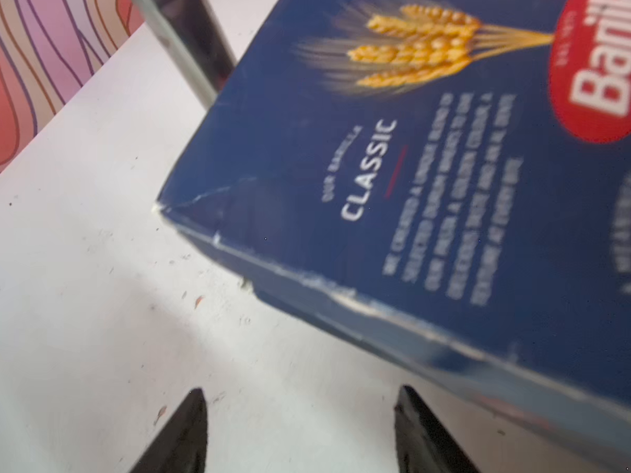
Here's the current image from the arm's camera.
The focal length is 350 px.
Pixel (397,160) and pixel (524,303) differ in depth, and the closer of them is pixel (524,303).
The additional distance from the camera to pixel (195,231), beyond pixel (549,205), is 0.026 meters.
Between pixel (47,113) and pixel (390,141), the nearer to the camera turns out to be pixel (390,141).
